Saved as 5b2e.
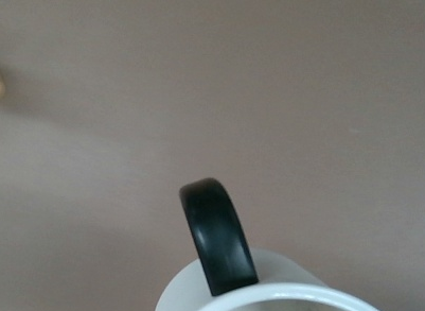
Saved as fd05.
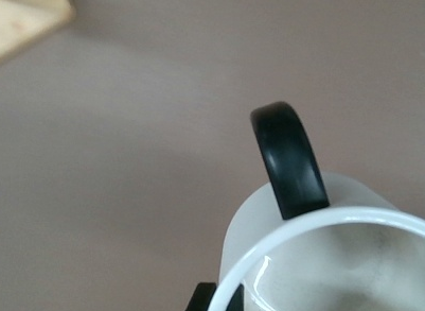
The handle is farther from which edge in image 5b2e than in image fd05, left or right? Right
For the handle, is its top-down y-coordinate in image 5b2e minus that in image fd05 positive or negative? Positive
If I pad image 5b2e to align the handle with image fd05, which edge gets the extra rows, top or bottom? Bottom
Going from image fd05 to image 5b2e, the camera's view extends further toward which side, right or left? Right
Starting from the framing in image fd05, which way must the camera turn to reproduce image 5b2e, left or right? Right
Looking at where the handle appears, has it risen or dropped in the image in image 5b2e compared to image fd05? Dropped
